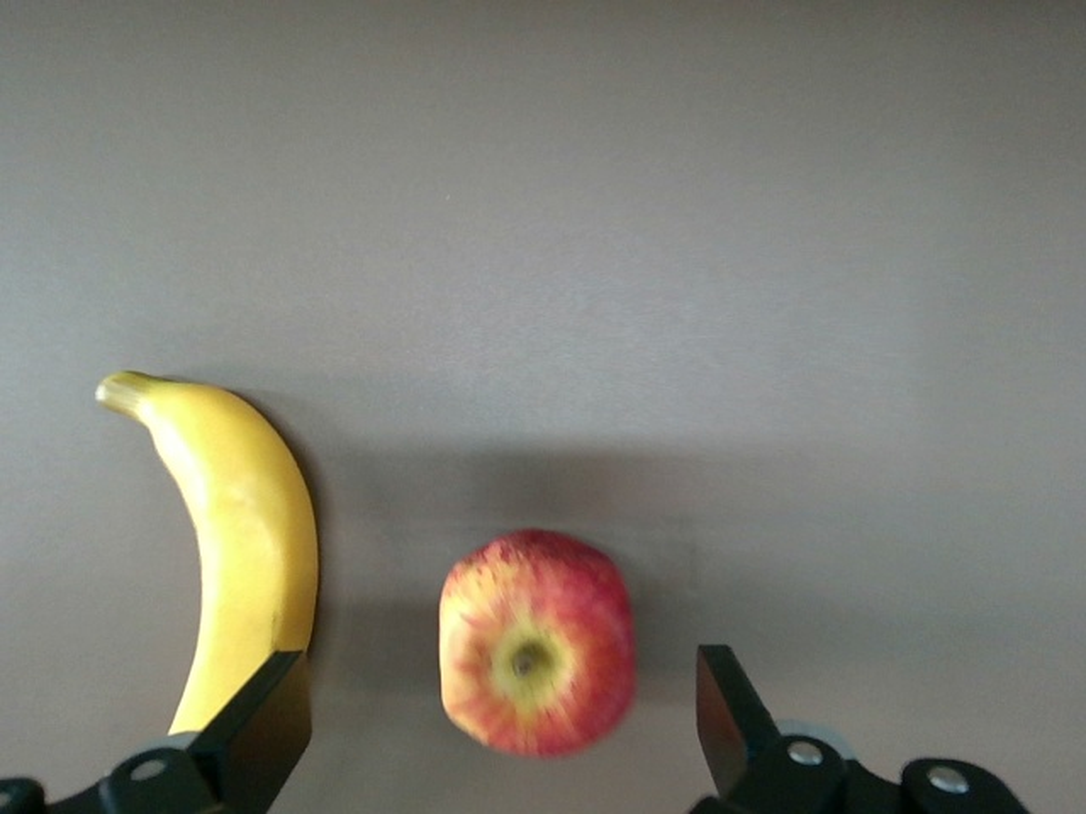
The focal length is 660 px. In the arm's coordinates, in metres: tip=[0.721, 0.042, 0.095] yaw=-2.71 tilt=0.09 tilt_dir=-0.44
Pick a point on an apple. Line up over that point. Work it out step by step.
Apple: at (538, 641)
Where the gripper would land: (523, 609)
Offset right in the image ~ 0.005 m
Offset up in the image ~ -0.011 m
Image right, in the arm's axes = (cos(yaw), sin(yaw)) = (cos(-2.71), sin(-2.71)) = (-0.908, -0.418)
Image up, in the arm's axes = (-sin(yaw), cos(yaw)) = (0.418, -0.908)
Move = offset right * image right + offset up * image up = 0.005 * (-0.908, -0.418) + (-0.011) * (0.418, -0.908) = (-0.009, 0.008) m
Target = tip + move = (0.721, 0.042) + (-0.009, 0.008) = (0.712, 0.050) m
Distance to move = sqrt((-0.009)**2 + 0.008**2) = 0.012 m
Lined up before moving (within 0.02 m)? 0.012 < 0.02, so yes
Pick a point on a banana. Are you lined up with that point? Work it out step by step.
Banana: at (238, 543)
Where the gripper would land: (523, 609)
Offset right in the image ~ -0.104 m
Offset up in the image ~ 0.016 m
Image right, in the arm's axes = (cos(yaw), sin(yaw)) = (cos(-2.71), sin(-2.71)) = (-0.908, -0.418)
Image up, in the arm's axes = (-sin(yaw), cos(yaw)) = (0.418, -0.908)
Move = offset right * image right + offset up * image up = -0.104 * (-0.908, -0.418) + 0.016 * (0.418, -0.908) = (0.101, 0.029) m
Target = tip + move = (0.721, 0.042) + (0.101, 0.029) = (0.822, 0.071) m
Distance to move = sqrt(0.101**2 + 0.029**2) = 0.105 m
Lined up (within 0.02 m)? 0.105 >= 0.02, so no
